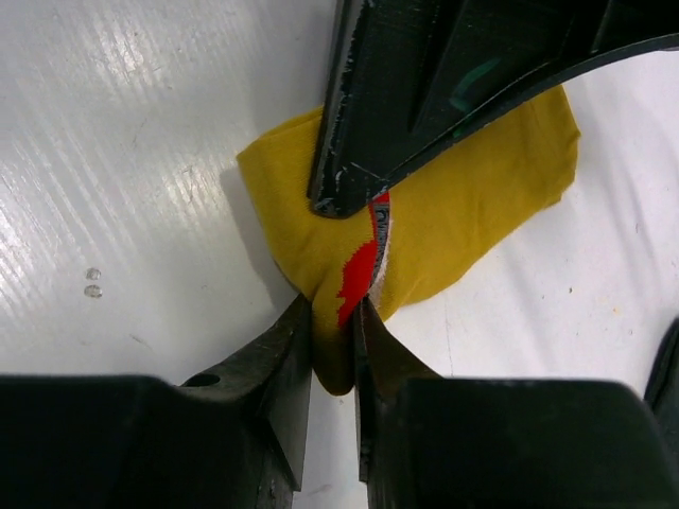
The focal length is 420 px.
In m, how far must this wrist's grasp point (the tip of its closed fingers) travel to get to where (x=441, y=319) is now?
0.060

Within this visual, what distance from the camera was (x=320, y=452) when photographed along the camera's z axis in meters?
0.157

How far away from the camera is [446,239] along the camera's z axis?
0.174m

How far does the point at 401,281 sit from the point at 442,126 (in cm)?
6.1

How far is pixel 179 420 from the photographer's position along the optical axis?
4.0cm

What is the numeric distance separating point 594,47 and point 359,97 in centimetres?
6.1

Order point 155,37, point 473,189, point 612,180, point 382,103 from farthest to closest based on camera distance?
1. point 612,180
2. point 473,189
3. point 155,37
4. point 382,103

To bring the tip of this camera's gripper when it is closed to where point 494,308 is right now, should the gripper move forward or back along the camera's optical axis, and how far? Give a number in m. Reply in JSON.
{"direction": "forward", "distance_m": 0.051}

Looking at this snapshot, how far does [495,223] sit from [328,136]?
0.110 m

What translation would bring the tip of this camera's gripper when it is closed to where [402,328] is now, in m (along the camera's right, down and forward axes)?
(0.028, 0.013, 0.026)

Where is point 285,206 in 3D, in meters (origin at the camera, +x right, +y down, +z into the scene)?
(-0.019, -0.014, 0.125)

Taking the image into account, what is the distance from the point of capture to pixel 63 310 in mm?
120

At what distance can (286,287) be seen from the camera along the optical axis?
5.99 inches

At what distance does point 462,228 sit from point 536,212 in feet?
0.198

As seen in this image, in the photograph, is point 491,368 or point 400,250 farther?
point 491,368

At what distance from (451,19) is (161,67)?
0.092 meters

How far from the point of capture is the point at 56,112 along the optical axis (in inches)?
4.75

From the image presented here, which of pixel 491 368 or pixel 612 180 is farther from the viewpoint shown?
pixel 612 180

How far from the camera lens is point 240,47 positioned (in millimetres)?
146

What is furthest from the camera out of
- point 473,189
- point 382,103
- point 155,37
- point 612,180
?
point 612,180

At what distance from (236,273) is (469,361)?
11.4cm

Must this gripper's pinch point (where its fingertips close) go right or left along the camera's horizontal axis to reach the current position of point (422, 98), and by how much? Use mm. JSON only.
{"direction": "right", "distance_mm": 25}

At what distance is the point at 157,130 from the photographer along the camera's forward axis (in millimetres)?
133

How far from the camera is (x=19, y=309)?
116 mm

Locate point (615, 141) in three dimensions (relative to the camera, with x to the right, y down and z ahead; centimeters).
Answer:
(16.1, -6.7, 24.9)

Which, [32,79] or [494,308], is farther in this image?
[494,308]

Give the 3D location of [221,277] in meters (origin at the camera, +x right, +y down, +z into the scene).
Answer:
(-0.043, 0.008, 0.141)
